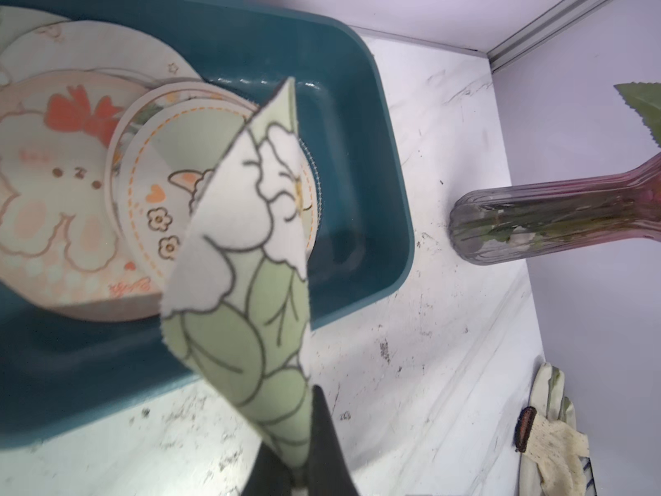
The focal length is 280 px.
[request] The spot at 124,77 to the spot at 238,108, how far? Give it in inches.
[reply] 3.5 in
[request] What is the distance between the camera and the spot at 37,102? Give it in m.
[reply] 0.170 m
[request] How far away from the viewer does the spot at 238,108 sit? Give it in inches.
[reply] 9.8 in
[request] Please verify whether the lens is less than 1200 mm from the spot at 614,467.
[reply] yes
